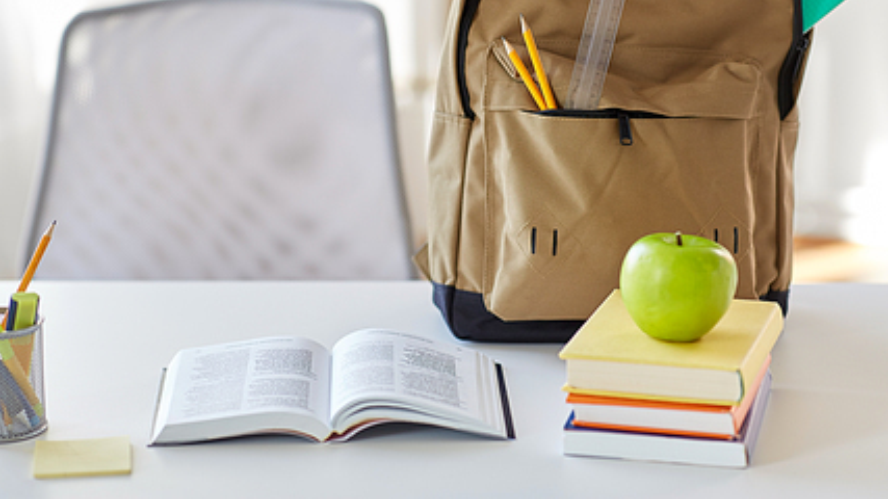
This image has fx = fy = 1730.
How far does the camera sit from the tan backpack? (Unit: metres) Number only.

1.39

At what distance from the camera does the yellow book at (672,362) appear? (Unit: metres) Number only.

1.18

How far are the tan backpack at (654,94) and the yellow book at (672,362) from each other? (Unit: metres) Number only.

0.28

